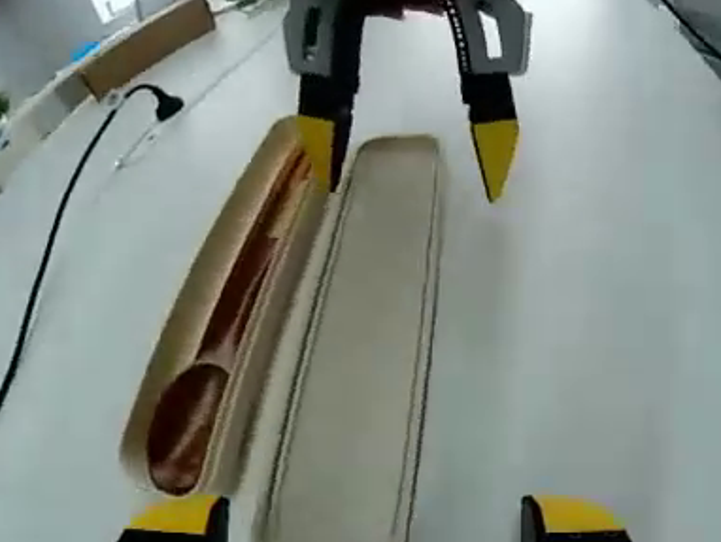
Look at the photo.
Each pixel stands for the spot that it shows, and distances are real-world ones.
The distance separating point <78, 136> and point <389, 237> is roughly 658 millimeters.
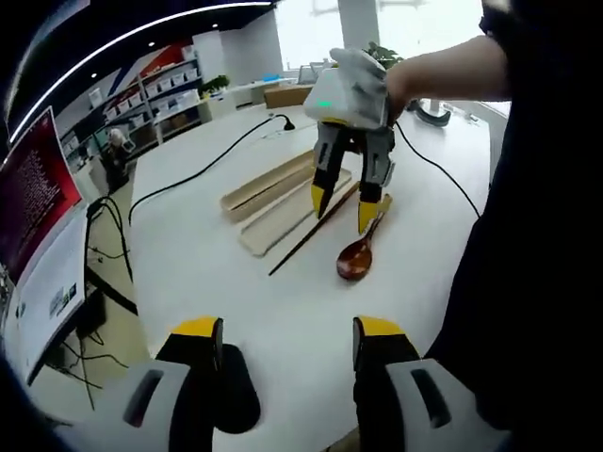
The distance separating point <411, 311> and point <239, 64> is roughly 5053 millimeters.
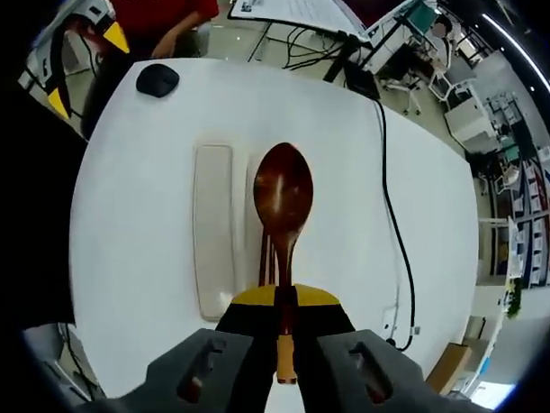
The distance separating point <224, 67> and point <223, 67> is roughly 2 millimeters.
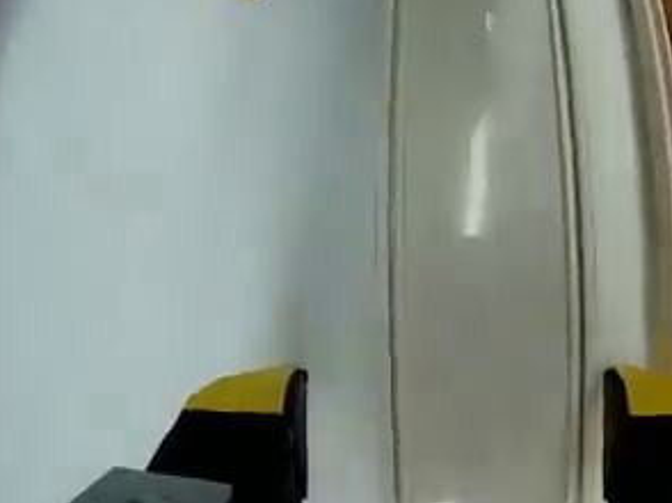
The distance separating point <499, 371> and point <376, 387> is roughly 33 millimeters.
